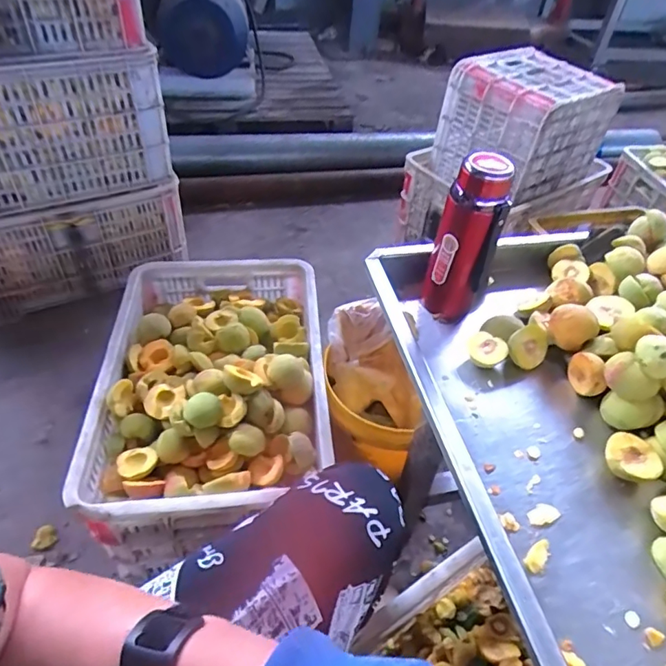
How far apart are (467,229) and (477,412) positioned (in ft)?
0.763

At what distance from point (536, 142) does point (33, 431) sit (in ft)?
4.045

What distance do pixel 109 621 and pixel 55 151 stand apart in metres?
1.084

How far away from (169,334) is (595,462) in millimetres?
698

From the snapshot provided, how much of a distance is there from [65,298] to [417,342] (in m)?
1.049

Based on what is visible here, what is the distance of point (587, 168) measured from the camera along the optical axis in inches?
50.64

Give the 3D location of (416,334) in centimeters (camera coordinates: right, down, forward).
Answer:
(11.8, 0.1, 70.6)

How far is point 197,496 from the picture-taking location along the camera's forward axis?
66.0 cm

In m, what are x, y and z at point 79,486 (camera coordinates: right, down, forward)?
(-0.343, 0.208, 0.676)

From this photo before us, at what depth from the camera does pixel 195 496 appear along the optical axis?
0.661 m

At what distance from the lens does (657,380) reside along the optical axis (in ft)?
1.939

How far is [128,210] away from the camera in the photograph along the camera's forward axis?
1.199 m

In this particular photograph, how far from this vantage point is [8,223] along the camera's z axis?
3.905ft

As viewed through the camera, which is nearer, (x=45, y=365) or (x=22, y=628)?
(x=22, y=628)

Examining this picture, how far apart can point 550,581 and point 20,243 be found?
51.59 inches

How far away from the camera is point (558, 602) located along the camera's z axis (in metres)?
0.478

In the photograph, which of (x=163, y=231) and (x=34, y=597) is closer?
(x=34, y=597)

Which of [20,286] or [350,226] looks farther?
[350,226]

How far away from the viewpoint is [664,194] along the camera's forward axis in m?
1.311

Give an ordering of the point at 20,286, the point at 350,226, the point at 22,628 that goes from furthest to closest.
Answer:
the point at 350,226
the point at 20,286
the point at 22,628

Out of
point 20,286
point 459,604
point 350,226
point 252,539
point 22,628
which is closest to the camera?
point 22,628

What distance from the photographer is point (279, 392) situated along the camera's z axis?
2.553 feet

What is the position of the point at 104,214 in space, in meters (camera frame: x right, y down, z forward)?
(-0.547, -0.285, 1.199)
